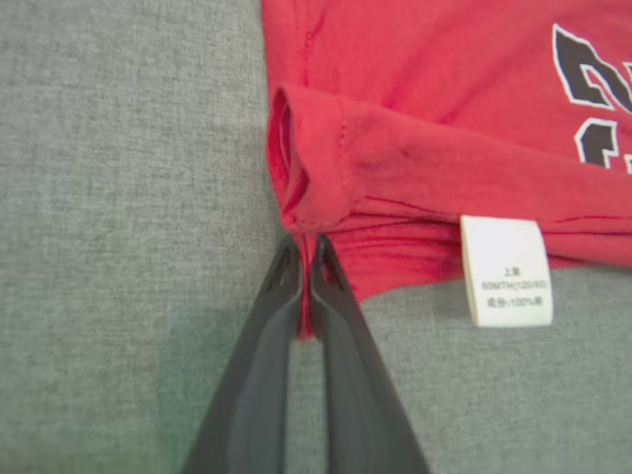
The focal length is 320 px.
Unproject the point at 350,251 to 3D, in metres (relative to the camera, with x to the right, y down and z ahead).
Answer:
(0.011, 0.004, 0.100)

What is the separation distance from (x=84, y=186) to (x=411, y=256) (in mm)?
98

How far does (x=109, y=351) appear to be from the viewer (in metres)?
0.080

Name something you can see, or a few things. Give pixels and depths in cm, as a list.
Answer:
- white care label (505, 271): 9.7 cm
- red cloth (402, 165): 9.6 cm

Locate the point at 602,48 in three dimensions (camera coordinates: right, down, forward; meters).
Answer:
(0.148, -0.098, 0.164)

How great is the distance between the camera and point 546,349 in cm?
12.0

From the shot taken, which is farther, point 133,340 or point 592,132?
point 592,132

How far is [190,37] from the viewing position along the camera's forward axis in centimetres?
9.7

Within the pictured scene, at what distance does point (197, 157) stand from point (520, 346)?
0.413 feet

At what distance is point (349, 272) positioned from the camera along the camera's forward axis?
0.100m

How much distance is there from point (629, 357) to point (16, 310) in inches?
8.37

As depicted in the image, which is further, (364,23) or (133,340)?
(364,23)

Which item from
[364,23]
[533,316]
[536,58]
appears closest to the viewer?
[533,316]

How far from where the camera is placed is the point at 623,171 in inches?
5.76

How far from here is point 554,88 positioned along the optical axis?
14.5 cm

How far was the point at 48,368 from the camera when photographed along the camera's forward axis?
0.075 m

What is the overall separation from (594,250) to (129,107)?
0.554 ft

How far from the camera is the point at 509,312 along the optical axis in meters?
0.094
